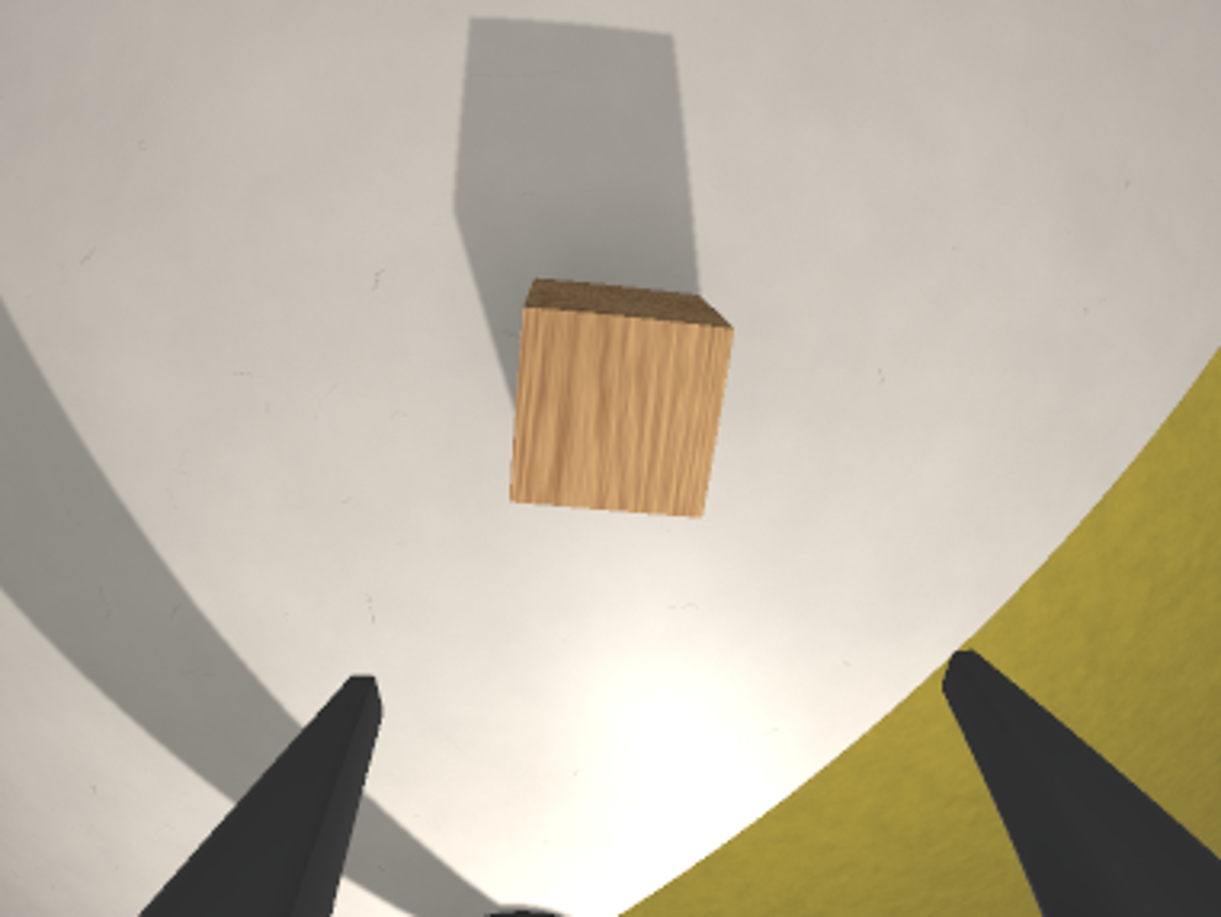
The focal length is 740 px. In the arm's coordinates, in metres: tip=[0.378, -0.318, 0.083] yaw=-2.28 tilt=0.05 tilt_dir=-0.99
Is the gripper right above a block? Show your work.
Block: pixel (616, 399)
Spot straight below the gripper: (621, 413)
Error right in the picture ≈ -0.001 m
Error up in the picture ≈ 0.004 m
Picture right, in the arm's axes = (cos(yaw), sin(yaw)) = (cos(-2.28), sin(-2.28)) = (-0.651, -0.759)
Picture up, in the arm's axes = (-sin(yaw), cos(yaw)) = (0.759, -0.651)
Move = error right × picture right + error up × picture up = -0.001 × (-0.651, -0.759) + 0.004 × (0.759, -0.651) = (0.004, -0.002) m
Goal = tip + move = (0.378, -0.318) + (0.004, -0.002) = (0.382, -0.320) m
Length of the move = √(0.004² + (-0.002)²) = 0.004 m
Lined up (within 0.02 m)? 0.004 < 0.02, so yes
